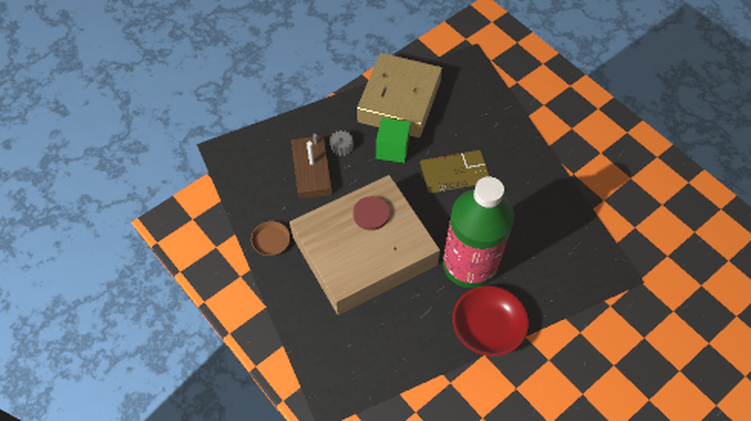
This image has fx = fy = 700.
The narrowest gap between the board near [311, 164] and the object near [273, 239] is 4.7 cm.
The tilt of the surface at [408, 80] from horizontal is 1°.
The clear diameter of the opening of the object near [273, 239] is 4.8 cm.
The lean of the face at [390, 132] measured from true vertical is 90°.
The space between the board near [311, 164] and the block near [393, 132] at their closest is 6.7 cm.
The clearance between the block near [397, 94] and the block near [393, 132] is 0.7 cm.
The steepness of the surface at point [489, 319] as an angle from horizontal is 0°.
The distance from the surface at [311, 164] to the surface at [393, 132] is 11.6 cm.
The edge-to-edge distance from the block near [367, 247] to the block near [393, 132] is 5.0 cm.
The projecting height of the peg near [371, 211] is 0.7 cm.
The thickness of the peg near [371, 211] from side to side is 4.5 cm.
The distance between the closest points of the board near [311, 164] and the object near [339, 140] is 0.8 cm.
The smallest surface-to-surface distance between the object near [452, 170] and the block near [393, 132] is 2.0 cm.
